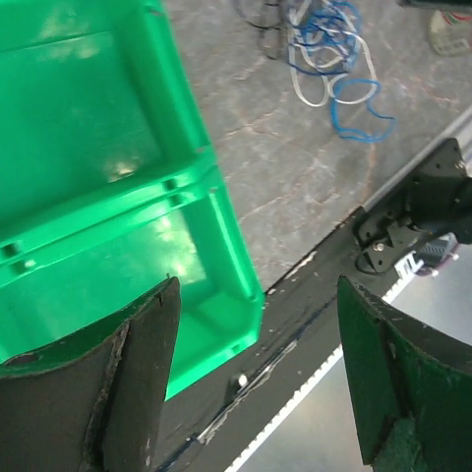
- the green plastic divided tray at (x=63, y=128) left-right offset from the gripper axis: 0.13m to the left
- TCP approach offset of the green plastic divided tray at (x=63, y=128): 0.14m
